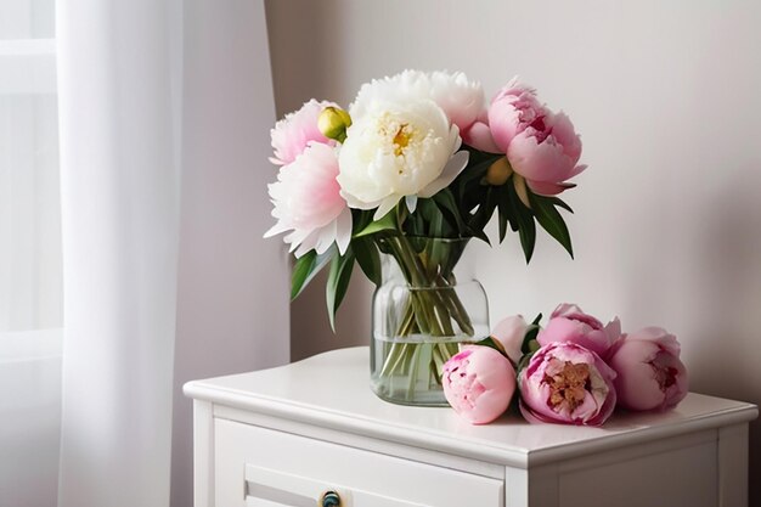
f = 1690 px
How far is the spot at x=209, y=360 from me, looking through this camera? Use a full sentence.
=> Looking through the camera, the spot at x=209, y=360 is about 2.33 m away.
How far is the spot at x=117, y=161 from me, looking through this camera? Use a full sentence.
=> Looking through the camera, the spot at x=117, y=161 is about 2.15 m away.
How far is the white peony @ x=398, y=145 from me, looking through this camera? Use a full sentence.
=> Looking through the camera, the white peony @ x=398, y=145 is about 1.69 m away.
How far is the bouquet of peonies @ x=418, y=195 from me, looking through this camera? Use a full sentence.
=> Looking through the camera, the bouquet of peonies @ x=418, y=195 is about 1.72 m away.
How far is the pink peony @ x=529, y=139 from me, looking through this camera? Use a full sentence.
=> Looking through the camera, the pink peony @ x=529, y=139 is about 1.71 m away.
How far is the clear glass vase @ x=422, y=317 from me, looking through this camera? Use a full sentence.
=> Looking through the camera, the clear glass vase @ x=422, y=317 is about 1.80 m away.
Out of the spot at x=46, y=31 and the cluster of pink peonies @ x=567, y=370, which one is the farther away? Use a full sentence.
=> Between the spot at x=46, y=31 and the cluster of pink peonies @ x=567, y=370, the object deeper in the scene is the spot at x=46, y=31.
